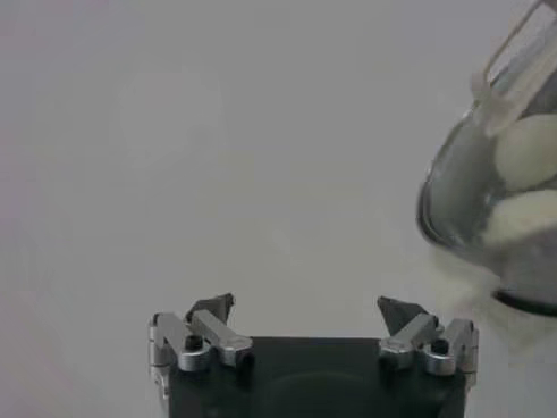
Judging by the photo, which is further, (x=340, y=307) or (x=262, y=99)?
(x=340, y=307)

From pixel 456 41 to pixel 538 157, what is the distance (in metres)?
0.286

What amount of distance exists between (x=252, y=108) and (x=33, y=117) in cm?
32.8

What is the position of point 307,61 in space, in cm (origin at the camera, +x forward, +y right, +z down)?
(54.4, 4.3, -21.4)

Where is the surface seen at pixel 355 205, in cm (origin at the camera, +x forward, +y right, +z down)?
(58.3, 12.1, -0.6)

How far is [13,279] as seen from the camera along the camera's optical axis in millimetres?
609

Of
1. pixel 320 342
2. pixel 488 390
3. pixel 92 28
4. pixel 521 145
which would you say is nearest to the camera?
pixel 320 342

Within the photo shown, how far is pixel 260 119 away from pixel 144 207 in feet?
0.740

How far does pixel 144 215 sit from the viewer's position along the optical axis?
592 millimetres

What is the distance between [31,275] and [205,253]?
0.284 m

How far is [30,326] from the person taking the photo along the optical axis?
61.8 cm

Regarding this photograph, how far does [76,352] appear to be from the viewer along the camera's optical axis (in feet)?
2.044

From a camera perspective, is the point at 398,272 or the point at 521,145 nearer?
the point at 521,145

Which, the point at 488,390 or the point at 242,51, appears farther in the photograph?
the point at 242,51

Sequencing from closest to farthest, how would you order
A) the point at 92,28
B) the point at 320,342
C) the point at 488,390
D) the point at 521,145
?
the point at 320,342 < the point at 521,145 < the point at 488,390 < the point at 92,28

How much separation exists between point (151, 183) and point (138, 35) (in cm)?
21.4

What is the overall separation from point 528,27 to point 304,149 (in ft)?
1.227

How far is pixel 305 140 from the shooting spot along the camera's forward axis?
0.569 metres

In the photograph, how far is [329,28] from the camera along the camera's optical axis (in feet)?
1.756

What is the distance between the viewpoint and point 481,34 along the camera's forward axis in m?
0.533

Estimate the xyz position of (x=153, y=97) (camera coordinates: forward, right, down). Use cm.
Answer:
(55.9, -18.5, -16.5)

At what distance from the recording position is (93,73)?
0.554m

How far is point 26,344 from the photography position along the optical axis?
0.622m
